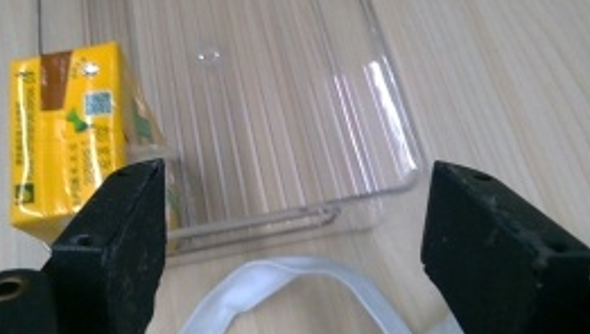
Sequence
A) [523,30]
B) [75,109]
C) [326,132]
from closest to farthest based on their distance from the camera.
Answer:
1. [75,109]
2. [326,132]
3. [523,30]

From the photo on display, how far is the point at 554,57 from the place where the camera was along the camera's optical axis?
319mm

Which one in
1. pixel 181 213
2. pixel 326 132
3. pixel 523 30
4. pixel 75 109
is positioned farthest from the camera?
pixel 523 30

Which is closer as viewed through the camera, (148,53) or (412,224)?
(412,224)

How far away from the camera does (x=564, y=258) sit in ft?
0.228

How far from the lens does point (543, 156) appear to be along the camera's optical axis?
295mm

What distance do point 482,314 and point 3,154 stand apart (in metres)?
0.281

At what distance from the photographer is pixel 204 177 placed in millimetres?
277

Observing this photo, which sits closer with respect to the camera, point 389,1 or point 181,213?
point 181,213

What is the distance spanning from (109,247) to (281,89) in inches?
9.52

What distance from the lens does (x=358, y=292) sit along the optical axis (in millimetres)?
216

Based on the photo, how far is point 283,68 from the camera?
306 millimetres

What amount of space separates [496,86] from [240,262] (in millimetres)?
187

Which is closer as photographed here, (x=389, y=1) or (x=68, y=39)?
(x=68, y=39)

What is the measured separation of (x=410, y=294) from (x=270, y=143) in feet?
0.367

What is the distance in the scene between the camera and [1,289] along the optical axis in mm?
63

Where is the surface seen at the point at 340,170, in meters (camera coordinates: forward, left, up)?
(0.284, -0.025, -0.002)

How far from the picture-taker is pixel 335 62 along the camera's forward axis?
1.015ft

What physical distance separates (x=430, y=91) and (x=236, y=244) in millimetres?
149

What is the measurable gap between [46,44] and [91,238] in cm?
28.5

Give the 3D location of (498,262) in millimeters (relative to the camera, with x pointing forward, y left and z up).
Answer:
(79, -31, -15)

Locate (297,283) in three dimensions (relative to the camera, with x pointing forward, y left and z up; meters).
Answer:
(0.260, 0.000, -0.061)

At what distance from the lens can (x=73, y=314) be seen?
67mm
